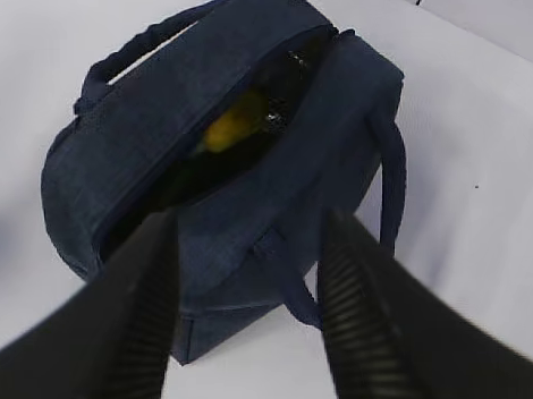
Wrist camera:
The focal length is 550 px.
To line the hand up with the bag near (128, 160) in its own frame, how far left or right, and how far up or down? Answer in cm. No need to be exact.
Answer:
6 cm to the left; 7 cm down
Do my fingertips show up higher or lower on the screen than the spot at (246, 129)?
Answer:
lower
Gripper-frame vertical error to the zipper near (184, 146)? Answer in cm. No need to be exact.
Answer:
6 cm down
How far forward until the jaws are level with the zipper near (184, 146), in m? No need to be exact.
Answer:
0.18 m
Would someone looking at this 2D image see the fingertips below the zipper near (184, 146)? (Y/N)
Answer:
Y
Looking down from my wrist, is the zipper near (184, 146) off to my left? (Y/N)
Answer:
Y
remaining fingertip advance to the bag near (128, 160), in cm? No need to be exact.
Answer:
17 cm
